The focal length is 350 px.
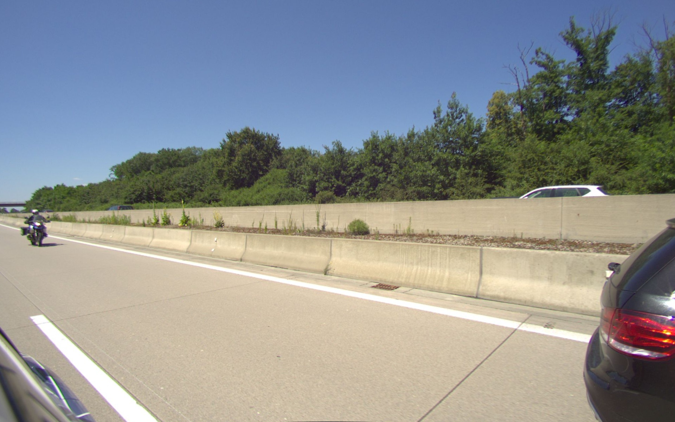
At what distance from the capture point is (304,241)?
8.94 metres

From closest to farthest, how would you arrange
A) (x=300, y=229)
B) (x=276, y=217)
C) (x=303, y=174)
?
(x=300, y=229) < (x=276, y=217) < (x=303, y=174)

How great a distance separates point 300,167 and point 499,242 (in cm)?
4584

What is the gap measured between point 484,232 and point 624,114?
26063 mm

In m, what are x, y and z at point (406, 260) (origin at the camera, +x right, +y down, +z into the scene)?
(1.47, 0.97, 6.94)

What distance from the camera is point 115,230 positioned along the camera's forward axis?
1858 cm

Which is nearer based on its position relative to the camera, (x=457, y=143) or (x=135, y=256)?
(x=135, y=256)

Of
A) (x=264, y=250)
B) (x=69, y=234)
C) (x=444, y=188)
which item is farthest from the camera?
(x=444, y=188)

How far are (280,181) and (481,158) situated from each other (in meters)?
29.7

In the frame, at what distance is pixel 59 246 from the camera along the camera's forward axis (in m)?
16.7

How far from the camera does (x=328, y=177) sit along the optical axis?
45.4 metres

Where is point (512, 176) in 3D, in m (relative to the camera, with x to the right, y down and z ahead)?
(16.69, -3.05, 32.53)

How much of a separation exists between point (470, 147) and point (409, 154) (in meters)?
8.06

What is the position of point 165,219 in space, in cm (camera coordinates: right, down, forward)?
(-920, 54, 1937)

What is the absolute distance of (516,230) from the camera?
776cm

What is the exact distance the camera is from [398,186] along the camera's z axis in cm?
3770

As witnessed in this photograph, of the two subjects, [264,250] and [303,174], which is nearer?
[264,250]

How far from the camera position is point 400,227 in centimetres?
970

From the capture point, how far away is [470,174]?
29.8 meters

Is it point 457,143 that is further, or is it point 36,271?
point 457,143

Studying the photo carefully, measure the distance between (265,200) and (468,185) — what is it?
87.8 ft

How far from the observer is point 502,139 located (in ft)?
128

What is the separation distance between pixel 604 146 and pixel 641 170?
3.53 meters
